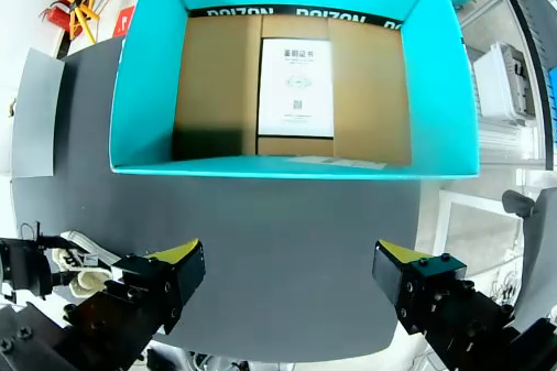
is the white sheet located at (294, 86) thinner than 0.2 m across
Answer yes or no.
yes

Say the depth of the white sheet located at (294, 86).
348 mm

